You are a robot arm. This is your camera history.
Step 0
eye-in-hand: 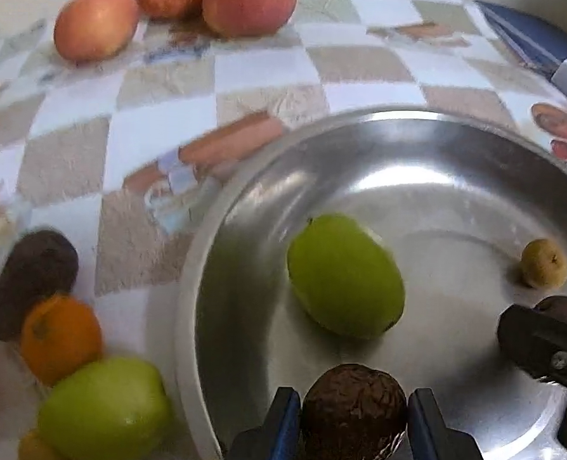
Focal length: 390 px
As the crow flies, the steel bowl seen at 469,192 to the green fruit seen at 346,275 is 109 millimetres.
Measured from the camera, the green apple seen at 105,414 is 106 millimetres away.
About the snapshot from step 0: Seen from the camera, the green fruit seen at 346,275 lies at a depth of 136 millimetres.
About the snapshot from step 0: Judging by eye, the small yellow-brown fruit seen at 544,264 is 154 millimetres from the camera.
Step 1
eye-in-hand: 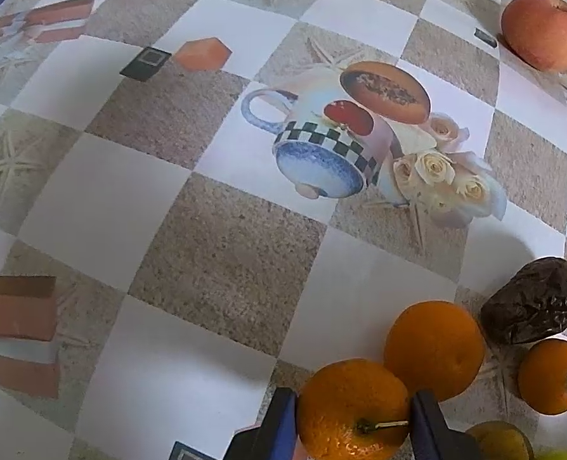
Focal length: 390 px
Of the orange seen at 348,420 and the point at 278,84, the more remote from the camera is the point at 278,84.
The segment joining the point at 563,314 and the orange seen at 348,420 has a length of 120 millimetres.
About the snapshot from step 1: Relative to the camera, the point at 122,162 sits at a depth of 172 millimetres.
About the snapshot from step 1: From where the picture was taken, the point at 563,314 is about 142 millimetres away.
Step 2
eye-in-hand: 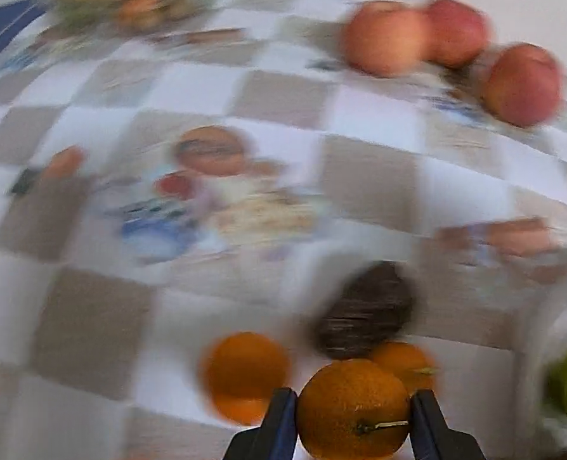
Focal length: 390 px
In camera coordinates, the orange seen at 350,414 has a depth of 100 millimetres.
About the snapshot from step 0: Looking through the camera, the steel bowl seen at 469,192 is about 199 millimetres away.
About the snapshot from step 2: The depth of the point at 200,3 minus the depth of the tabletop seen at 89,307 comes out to 151 millimetres.
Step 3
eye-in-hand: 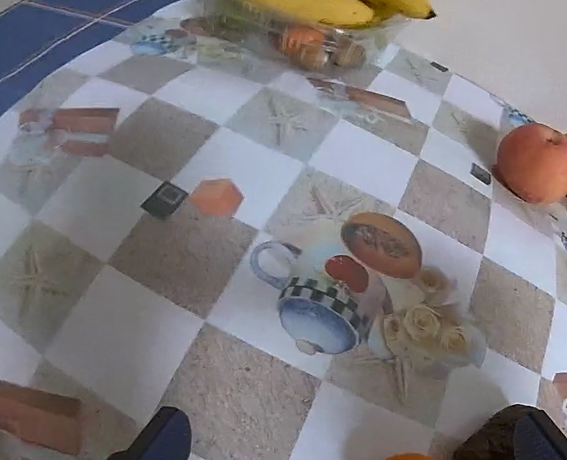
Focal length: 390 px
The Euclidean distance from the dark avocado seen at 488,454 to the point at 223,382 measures 137 millimetres.
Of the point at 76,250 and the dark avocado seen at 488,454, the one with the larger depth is the point at 76,250.
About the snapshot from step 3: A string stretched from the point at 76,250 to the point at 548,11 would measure 457 millimetres.
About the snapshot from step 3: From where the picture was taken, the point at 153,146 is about 251 millimetres away.
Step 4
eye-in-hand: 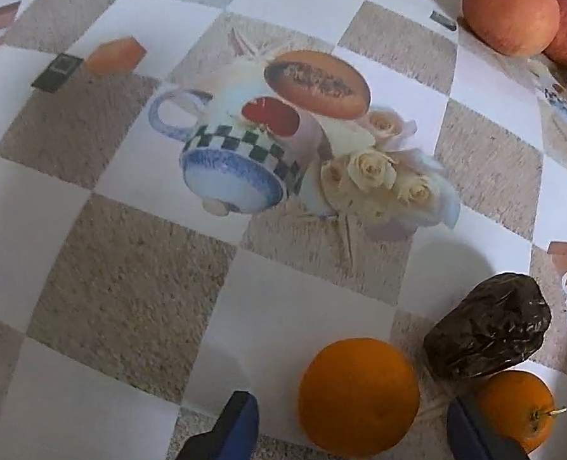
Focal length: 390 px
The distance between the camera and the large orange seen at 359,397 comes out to 102 millimetres.
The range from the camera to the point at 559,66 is 264 millimetres.
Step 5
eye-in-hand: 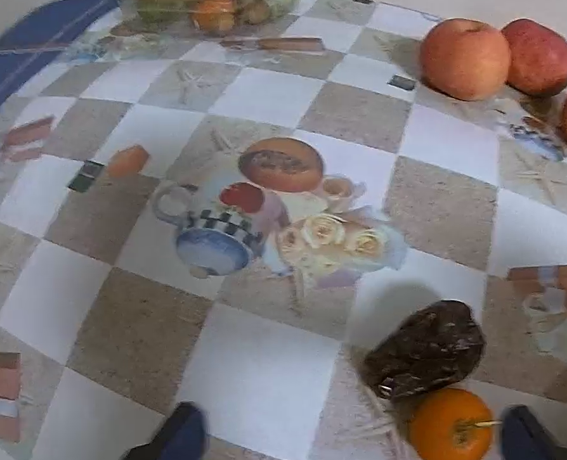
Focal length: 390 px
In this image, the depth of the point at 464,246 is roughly 201 millimetres.
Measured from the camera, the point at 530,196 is 216 millimetres away.
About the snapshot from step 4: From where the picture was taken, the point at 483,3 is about 210 millimetres away.
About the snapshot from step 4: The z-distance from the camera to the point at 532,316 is 124 millimetres.
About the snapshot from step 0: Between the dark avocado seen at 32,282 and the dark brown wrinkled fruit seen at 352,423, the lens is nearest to the dark brown wrinkled fruit.
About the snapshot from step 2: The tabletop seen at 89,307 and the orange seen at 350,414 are 150 millimetres apart.
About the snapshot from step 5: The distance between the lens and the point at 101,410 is 162 millimetres.
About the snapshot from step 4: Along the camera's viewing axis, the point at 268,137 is 167 millimetres out.
